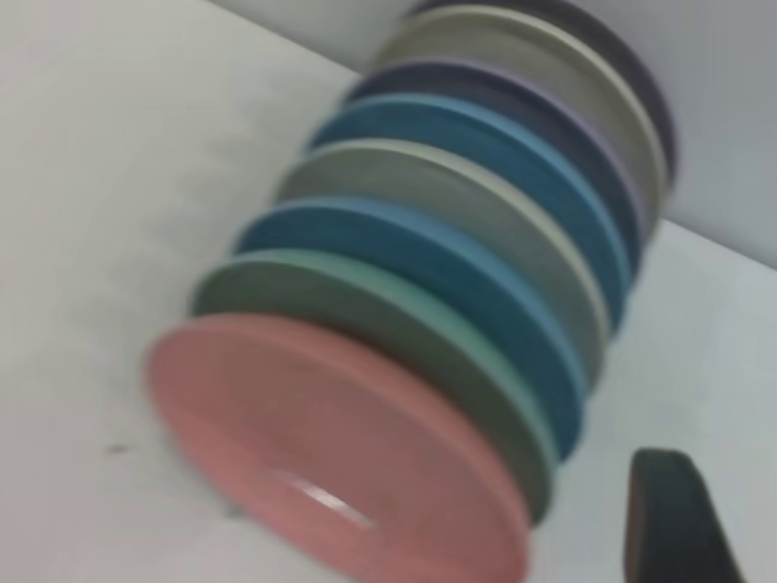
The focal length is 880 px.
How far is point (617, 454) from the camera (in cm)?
57.9
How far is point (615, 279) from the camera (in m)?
0.450
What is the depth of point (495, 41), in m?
0.482
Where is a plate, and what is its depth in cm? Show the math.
Position in the image: (395, 239)
Opposite edges: (291, 202), (587, 392)
Size in the image = √((587 − 291)² + (392 − 202)²) = 352 px
True size ≈ 15.8 cm
Distance = focal length × true size / size in the image = 880 × 15.8 / 352 = 39.5 cm
